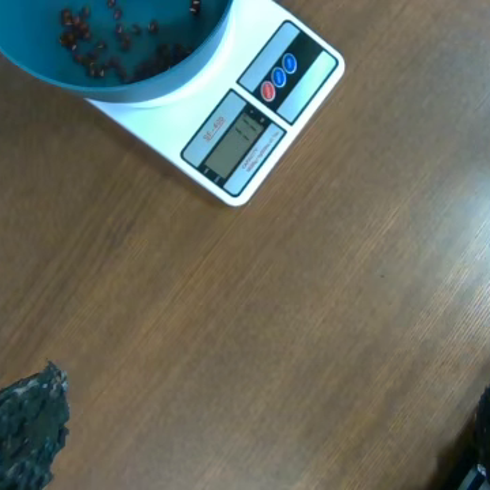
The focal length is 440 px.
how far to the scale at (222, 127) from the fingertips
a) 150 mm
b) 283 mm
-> b) 283 mm
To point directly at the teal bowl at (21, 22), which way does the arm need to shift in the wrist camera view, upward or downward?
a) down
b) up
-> b) up
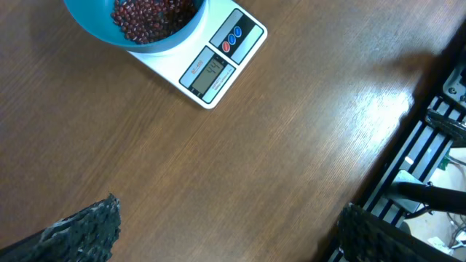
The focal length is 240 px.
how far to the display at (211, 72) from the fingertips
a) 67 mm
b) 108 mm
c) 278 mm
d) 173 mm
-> c) 278 mm
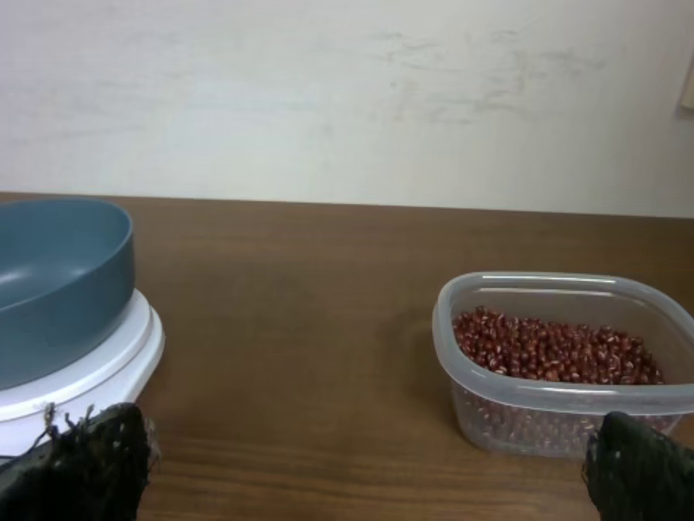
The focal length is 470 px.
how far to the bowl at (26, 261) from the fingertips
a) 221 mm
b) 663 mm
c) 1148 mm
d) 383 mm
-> d) 383 mm
